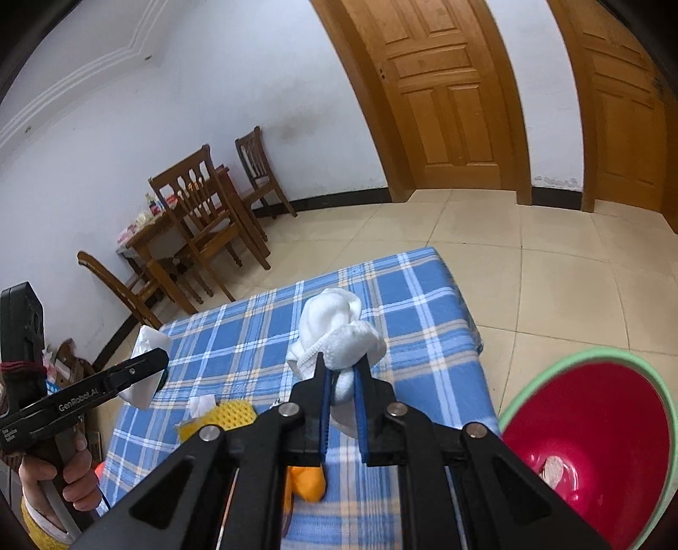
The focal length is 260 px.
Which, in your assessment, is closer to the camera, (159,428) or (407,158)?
(159,428)

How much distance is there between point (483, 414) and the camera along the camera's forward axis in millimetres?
160

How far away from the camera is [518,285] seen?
872 mm

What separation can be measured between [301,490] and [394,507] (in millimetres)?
68

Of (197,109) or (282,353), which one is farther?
(197,109)

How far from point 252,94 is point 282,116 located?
0.369m

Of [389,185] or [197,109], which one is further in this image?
[197,109]

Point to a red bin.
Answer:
(593, 432)

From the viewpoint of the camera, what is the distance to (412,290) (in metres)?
0.289

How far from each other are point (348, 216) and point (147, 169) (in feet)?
7.006

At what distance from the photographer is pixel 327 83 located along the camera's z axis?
1.308 metres

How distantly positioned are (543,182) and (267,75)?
6.657ft

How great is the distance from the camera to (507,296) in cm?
86.3

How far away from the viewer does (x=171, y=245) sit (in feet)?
6.208

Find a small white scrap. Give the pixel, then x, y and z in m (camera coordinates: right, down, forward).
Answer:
(201, 404), at (-0.164, 0.133, 0.259)

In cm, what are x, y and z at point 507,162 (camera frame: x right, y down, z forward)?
(108.3, -84.3, 126.1)

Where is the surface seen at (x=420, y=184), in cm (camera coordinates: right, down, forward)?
(61.3, -81.6, 176.6)

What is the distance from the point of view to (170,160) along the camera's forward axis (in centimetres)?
205.5

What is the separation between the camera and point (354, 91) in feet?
4.157
